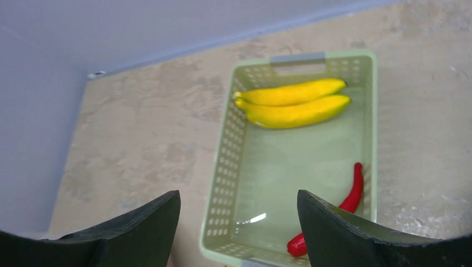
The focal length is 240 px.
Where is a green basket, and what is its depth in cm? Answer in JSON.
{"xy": [273, 162], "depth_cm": 40.2}
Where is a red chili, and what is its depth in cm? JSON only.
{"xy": [297, 250], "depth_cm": 32.3}
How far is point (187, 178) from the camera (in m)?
0.460
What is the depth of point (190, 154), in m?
0.475
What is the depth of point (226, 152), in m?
0.372
